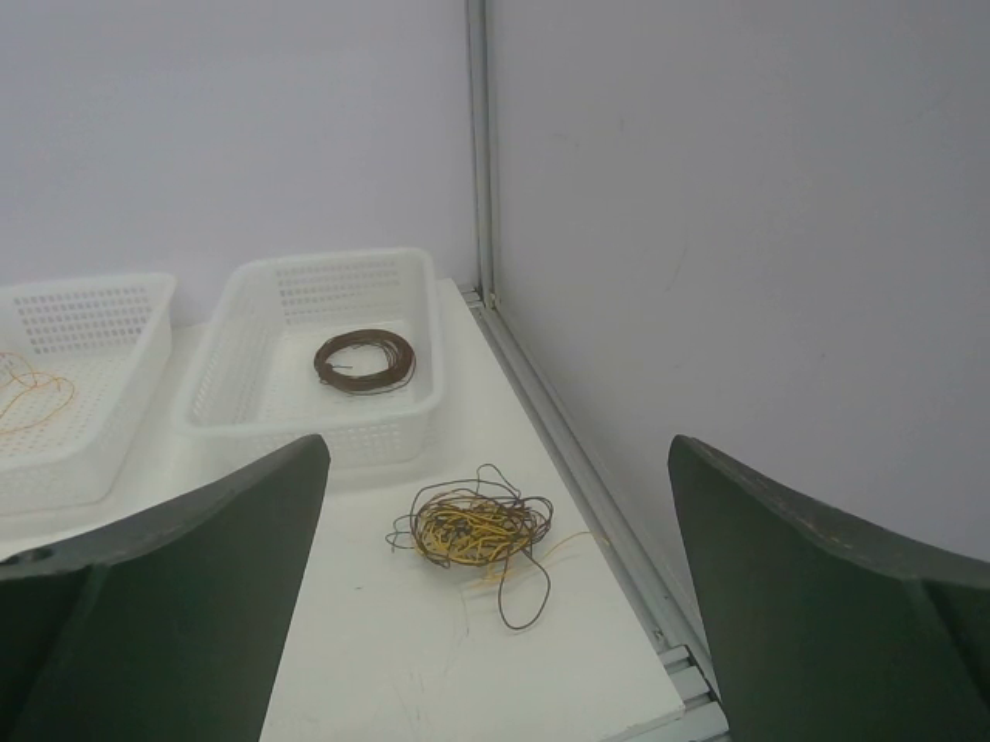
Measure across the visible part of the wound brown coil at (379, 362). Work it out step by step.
Physical span ≈ 13.0 cm
Opposite edges: (314, 362), (415, 362)
Apparent span = 415 - 314 = 101 px
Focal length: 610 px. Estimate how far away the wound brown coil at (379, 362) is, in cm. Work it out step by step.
Depth = focal length * physical span / apparent span = 610 * 13.0 / 101 = 78.5 cm
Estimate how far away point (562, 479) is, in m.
0.636
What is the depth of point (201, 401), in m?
0.621
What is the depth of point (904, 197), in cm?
28.9
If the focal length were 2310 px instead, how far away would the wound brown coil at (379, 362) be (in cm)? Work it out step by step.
Depth = focal length * physical span / apparent span = 2310 * 13.0 / 101 = 297.3 cm
